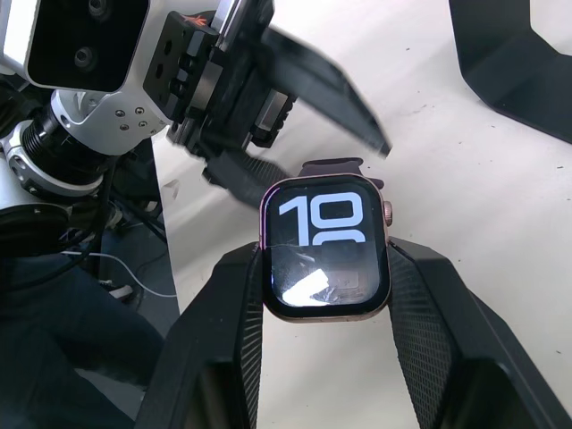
[request] What distance separates the surface at x=267, y=48 from the camera, in centimetres?
[reply] 12.9
[request] please estimate depth for the surface at x=190, y=33
Report lengths in centimetres.
[reply] 12.5
[request] Could you estimate how far the surface at x=110, y=139 is from the camera, in centimetres?
[reply] 21.7
[request] Distance from camera to the surface at x=504, y=30: does it exceed 39 centimetres?
[reply] Nope
